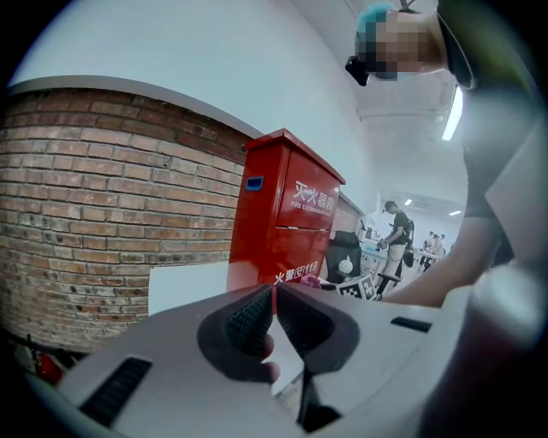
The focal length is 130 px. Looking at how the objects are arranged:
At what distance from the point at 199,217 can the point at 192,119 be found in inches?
17.74

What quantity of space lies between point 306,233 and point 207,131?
2.001 feet

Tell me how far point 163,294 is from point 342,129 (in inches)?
71.99

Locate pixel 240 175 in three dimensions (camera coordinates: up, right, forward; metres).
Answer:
(0.237, -0.177, 0.656)

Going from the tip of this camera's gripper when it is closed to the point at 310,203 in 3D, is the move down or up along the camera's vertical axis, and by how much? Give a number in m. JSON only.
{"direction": "up", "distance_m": 0.103}

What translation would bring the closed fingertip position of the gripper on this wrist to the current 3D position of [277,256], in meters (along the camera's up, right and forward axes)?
(-0.039, 0.003, 0.215)

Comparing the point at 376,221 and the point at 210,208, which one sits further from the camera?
the point at 376,221

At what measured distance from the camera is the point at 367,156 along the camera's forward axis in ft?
6.848

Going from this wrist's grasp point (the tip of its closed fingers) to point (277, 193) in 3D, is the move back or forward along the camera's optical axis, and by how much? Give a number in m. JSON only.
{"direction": "forward", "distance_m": 0.177}

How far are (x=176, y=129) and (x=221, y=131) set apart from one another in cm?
20.5

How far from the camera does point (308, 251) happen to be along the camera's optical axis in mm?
416

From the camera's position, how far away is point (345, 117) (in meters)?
1.155

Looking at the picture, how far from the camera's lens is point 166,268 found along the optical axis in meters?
0.473

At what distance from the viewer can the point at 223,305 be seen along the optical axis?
7.0 cm

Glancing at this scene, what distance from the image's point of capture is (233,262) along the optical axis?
1.343ft

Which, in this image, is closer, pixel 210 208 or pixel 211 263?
pixel 210 208

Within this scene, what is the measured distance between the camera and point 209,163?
53.6 centimetres

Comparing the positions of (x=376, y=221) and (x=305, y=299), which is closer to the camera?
(x=305, y=299)

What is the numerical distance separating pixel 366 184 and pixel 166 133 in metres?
3.074

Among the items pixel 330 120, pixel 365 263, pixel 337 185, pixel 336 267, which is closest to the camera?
pixel 337 185

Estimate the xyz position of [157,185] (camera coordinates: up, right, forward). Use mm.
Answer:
(141, -468, 408)

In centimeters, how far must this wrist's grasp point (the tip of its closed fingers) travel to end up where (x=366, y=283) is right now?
29.5

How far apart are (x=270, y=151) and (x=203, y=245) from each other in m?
0.537

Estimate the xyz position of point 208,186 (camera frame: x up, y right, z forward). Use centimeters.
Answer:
(16.0, -30.3, 55.8)

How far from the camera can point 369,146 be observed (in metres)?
2.122

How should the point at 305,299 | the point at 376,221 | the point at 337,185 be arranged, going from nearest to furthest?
the point at 305,299, the point at 337,185, the point at 376,221

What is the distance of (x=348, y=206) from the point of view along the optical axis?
2.105m
